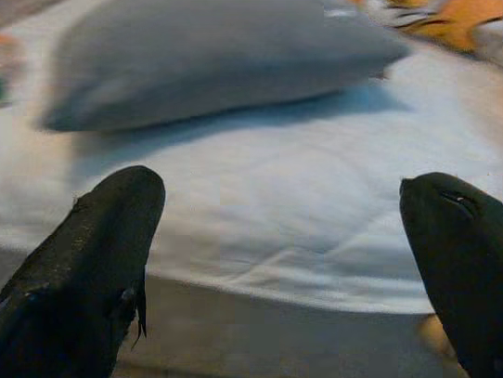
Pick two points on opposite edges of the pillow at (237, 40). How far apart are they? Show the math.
Actual size ≈ 32.6 cm
Edge pixels: (54, 71), (368, 18)
Size in the image = sqrt((368 - 54)^2 + (71 - 18)^2) = 318 px
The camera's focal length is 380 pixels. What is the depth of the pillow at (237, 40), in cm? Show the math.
Distance from the camera = focal length * actual size / size in the image = 380 * 32.6 / 318 = 39.0 cm
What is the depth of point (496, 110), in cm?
44.5
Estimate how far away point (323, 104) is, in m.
0.47
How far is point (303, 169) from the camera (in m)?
0.38
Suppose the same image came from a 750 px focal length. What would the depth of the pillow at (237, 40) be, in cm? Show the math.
Distance from the camera = focal length * actual size / size in the image = 750 * 32.6 / 318 = 76.9 cm
